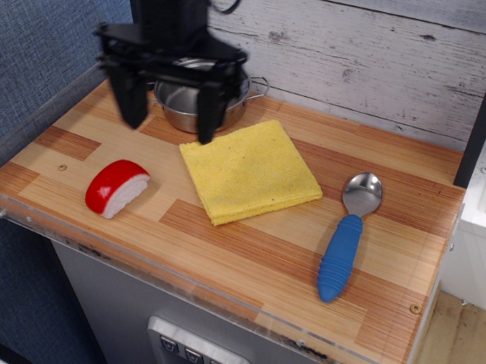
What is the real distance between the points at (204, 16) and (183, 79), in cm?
4.3
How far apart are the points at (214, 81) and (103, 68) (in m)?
0.080
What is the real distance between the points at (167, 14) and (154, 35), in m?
0.018
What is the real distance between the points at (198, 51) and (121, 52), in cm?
5.3
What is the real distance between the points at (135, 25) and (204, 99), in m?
0.068
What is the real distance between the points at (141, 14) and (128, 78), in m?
0.048
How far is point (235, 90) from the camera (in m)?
0.327
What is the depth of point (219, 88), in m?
0.320
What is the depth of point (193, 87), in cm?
33.5
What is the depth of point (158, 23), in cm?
30.6
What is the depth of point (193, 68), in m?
0.337
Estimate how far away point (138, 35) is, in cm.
32.8
